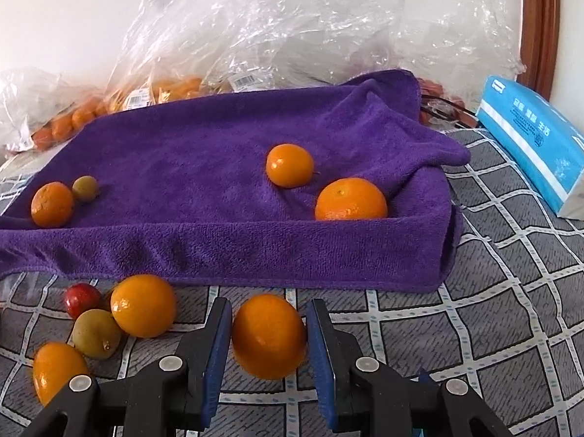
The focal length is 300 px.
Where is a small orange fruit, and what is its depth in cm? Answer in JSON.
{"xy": [289, 163], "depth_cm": 20.0}
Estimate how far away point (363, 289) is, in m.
0.148
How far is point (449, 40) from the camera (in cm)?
29.4
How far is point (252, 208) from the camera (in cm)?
20.0
